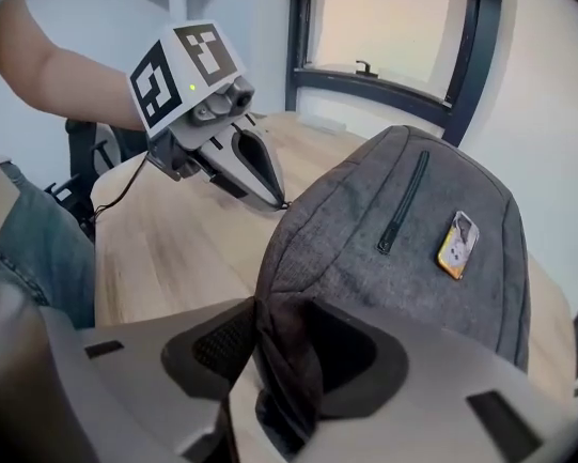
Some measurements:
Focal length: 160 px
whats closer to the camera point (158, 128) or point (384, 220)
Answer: Point (158, 128).
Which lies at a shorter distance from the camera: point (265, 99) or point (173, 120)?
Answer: Point (173, 120).
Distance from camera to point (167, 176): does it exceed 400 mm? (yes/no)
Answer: No.
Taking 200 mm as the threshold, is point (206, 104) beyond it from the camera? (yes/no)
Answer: No.
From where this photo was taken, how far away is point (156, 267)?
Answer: 155 mm.
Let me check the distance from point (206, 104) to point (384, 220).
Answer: 193 mm.
